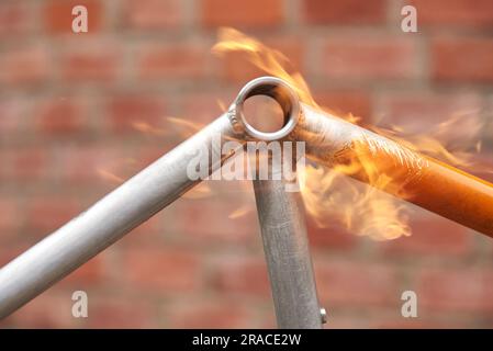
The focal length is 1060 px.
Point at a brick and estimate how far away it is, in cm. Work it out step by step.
Location: (429, 111)
Edges: (378, 111), (481, 108)
Span in pixels = √((481 − 378)² + (111 − 108)²) = 103 px
True span ≈ 21.5 cm
Distance from the camera = focal length × true span / span in pixels = 1060 × 21.5 / 103 = 221.3 cm
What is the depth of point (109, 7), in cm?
234.1
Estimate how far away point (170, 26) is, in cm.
230.9
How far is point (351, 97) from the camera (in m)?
2.225
